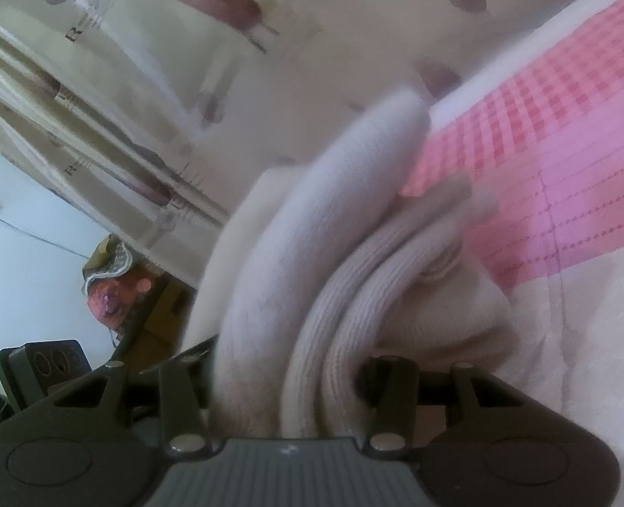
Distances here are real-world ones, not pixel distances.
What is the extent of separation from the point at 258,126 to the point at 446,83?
390 mm

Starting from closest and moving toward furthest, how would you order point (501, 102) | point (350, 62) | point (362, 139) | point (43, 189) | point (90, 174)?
point (362, 139)
point (501, 102)
point (350, 62)
point (90, 174)
point (43, 189)

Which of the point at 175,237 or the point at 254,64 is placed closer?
the point at 254,64

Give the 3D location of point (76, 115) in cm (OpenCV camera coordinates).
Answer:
(-60.4, -36.2, 65.6)

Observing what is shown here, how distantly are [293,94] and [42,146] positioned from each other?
3.232 ft

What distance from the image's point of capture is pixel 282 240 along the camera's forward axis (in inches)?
3.54

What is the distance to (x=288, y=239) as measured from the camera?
9.0cm

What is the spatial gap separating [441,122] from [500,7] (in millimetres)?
205

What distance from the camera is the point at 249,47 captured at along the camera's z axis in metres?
0.511

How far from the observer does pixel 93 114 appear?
2.146 ft

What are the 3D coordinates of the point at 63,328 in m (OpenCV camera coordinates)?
(-1.046, 0.321, 1.106)

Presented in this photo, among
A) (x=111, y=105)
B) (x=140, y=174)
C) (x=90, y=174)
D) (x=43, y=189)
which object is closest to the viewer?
(x=111, y=105)

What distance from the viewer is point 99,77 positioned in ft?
1.929

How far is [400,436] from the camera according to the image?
0.182ft

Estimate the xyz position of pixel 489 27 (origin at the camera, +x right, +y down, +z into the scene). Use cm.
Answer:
(25.6, -31.5, 34.2)

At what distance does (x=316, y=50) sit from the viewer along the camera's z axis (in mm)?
479

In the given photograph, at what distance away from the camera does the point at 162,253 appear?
1079mm

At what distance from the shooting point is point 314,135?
636mm

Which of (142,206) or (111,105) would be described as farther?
(142,206)

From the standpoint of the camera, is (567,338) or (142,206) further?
(142,206)

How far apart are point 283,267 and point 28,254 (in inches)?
63.73

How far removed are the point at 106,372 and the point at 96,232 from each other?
153.5 cm

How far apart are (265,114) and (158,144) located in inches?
11.16
